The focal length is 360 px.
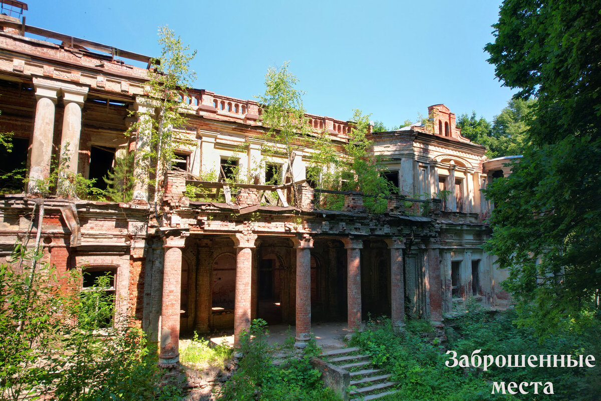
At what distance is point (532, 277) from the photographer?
962 centimetres

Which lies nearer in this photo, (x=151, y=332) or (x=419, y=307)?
(x=151, y=332)

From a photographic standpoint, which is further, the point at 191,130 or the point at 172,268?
the point at 191,130

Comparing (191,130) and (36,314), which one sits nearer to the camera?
(36,314)

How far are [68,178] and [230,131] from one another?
22.1 ft

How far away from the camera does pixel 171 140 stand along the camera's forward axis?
515 inches

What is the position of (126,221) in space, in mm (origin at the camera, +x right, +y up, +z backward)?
(-5850, -718, -12047)

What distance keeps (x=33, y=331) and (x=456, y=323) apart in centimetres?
1667

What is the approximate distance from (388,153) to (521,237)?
10370 mm

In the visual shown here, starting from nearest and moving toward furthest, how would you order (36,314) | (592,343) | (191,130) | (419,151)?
1. (36,314)
2. (592,343)
3. (191,130)
4. (419,151)

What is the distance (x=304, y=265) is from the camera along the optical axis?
40.7 ft

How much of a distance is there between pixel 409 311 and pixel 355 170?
697cm

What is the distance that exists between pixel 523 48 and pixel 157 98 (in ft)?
38.9

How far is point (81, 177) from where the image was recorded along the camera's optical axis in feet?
38.0

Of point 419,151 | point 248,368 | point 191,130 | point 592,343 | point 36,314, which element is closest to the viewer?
point 36,314

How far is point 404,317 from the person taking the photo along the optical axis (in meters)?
14.9

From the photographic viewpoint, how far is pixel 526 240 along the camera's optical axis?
912 cm

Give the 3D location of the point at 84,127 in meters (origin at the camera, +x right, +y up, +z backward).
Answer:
(-8.19, 2.79, -13.58)

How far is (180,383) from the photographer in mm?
9820

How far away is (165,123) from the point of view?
42.5ft

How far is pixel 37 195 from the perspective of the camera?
424 inches

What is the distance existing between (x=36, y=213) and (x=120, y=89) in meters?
4.92

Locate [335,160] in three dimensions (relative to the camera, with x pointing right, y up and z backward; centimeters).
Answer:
(171, 195, -1728)
